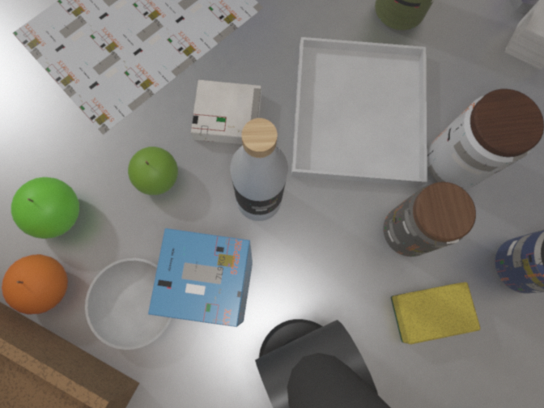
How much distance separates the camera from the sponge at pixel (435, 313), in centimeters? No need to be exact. 56 centimeters
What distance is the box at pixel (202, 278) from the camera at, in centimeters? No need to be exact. 39 centimeters
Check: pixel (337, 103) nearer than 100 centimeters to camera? yes
